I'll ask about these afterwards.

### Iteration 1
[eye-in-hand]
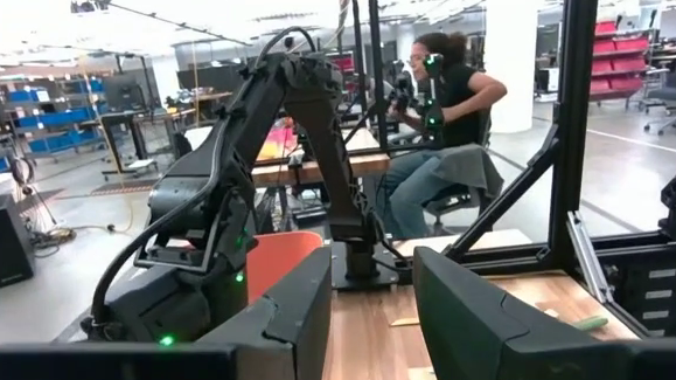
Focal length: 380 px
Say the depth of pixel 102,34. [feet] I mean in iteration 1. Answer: 16ft

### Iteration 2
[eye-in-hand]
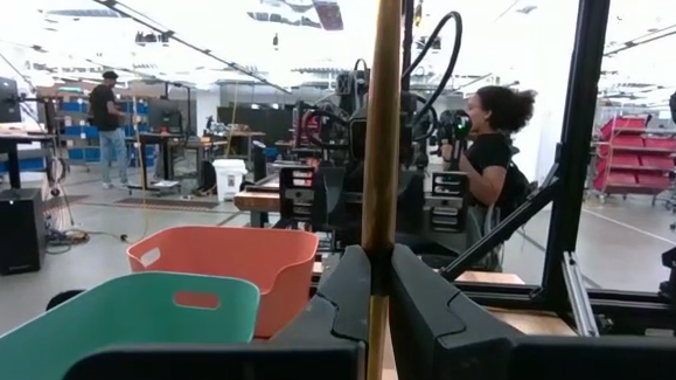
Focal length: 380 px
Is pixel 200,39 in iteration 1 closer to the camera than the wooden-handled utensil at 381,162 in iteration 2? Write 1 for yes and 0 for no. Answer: 0
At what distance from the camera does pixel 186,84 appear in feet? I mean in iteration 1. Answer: 17ft

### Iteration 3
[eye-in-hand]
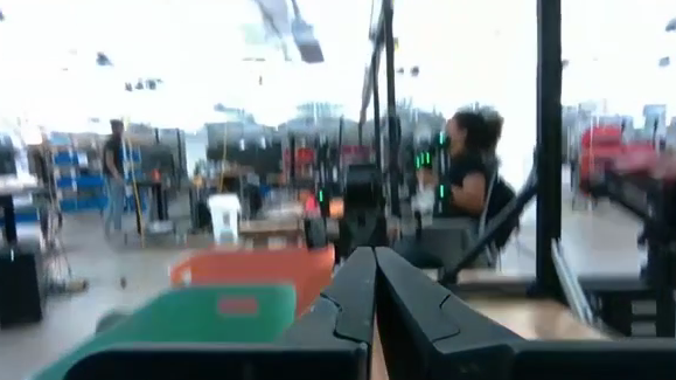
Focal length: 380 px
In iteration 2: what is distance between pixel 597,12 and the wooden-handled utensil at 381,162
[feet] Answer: 2ft
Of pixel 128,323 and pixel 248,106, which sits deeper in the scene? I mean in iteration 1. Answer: pixel 248,106
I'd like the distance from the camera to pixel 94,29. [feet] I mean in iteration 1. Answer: 16ft
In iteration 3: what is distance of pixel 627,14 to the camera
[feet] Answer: 14ft
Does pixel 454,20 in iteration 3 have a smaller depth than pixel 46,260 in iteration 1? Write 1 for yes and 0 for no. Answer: 0
